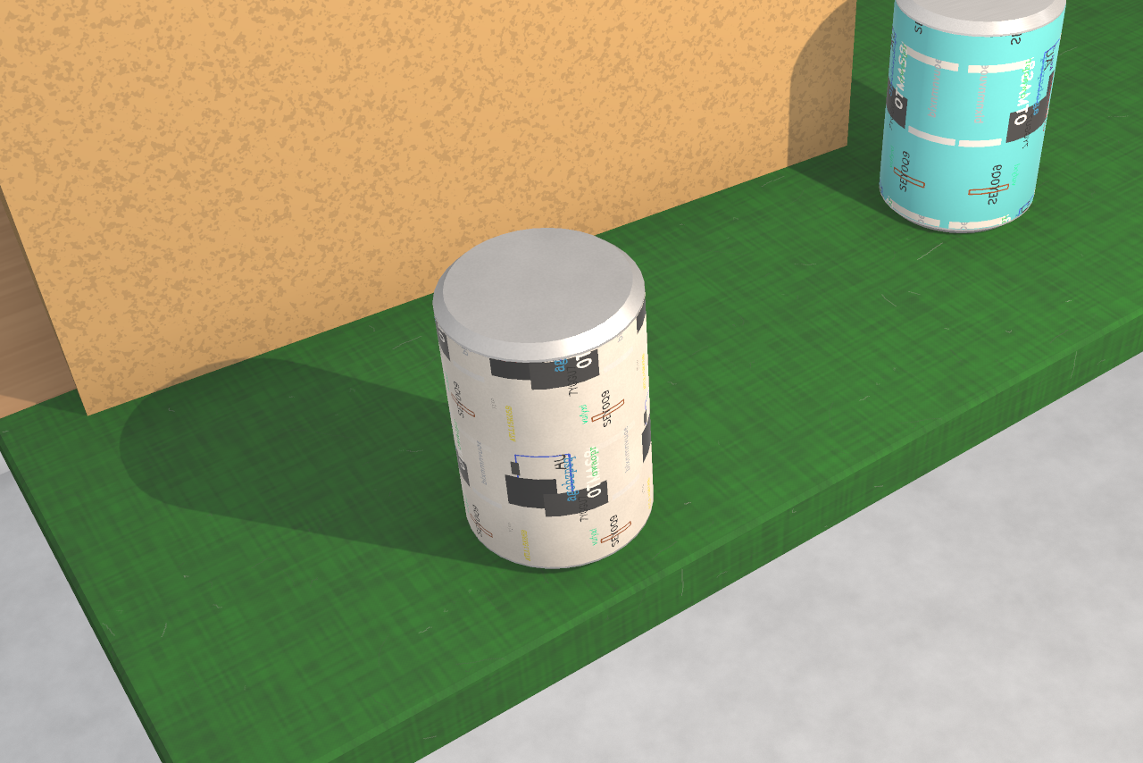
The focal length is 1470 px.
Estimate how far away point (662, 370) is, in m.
0.638
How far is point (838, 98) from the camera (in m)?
0.742
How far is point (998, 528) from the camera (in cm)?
160.1
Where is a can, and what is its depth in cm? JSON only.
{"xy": [548, 394], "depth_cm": 49.3}
